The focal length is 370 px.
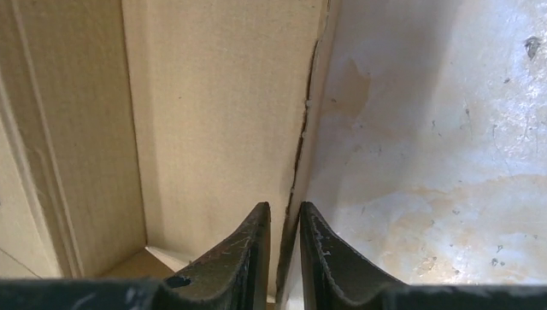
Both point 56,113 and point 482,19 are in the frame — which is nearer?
point 482,19

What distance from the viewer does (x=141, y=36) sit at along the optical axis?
156 mm

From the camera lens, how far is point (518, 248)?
13.3 centimetres

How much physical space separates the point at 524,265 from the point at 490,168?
1.75 inches

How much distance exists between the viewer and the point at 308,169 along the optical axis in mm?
155

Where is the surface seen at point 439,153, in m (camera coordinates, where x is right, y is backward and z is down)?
(0.060, -0.129, -0.001)

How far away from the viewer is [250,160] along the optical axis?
16.3 cm

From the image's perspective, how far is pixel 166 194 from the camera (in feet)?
0.64

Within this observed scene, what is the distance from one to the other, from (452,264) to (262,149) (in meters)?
0.09

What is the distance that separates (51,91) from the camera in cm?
14.2

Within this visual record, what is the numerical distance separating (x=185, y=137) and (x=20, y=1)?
7.6 cm

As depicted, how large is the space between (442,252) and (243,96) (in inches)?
4.07

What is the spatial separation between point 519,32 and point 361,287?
9.0 centimetres

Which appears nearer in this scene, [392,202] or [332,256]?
[332,256]

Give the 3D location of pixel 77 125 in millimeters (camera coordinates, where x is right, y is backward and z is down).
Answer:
(-80, -156, -12)

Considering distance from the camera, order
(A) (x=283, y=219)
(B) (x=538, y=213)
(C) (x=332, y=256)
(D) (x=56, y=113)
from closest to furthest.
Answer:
(C) (x=332, y=256) < (B) (x=538, y=213) < (D) (x=56, y=113) < (A) (x=283, y=219)

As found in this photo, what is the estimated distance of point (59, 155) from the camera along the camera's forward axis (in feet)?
0.51

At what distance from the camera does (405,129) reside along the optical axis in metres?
0.13

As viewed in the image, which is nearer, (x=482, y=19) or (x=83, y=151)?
(x=482, y=19)

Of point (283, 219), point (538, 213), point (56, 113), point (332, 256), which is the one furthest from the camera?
point (283, 219)

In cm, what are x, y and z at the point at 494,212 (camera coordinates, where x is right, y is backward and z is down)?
(8.2, -13.1, 2.1)

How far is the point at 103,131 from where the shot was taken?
168 millimetres
